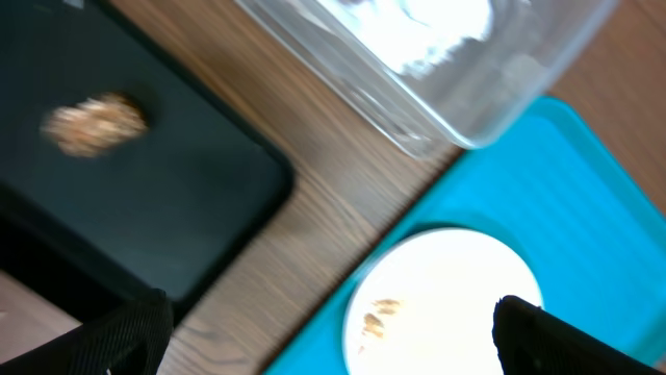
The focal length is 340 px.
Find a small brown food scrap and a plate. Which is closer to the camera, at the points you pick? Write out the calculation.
Small brown food scrap: at (91, 126), depth ≈ 24.1 cm
Plate: at (433, 286), depth ≈ 31.1 cm
Comparison: 24.1 < 31.1
Closer to the camera: small brown food scrap
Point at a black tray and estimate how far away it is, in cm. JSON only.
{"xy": [126, 222], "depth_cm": 27.3}
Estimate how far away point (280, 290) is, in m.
0.298
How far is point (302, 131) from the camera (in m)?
0.291
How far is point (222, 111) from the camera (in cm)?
27.7
